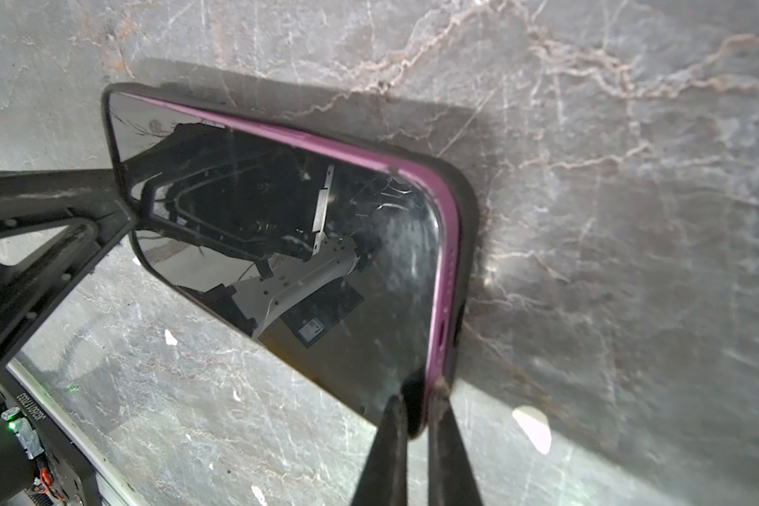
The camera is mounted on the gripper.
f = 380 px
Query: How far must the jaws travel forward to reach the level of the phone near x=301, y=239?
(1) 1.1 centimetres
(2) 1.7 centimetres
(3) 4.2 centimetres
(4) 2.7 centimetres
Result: 4
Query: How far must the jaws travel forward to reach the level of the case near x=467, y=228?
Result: 1.6 centimetres
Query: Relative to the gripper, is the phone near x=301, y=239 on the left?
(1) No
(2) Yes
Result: 2
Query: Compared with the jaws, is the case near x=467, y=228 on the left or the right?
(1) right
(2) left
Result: 1
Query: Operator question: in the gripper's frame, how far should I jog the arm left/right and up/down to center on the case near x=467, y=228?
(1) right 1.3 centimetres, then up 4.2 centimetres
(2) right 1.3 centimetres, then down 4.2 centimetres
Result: 1
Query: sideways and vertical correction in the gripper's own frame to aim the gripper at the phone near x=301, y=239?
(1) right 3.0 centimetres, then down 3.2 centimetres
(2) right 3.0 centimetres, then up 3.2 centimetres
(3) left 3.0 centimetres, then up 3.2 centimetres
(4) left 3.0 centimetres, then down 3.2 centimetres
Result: 3
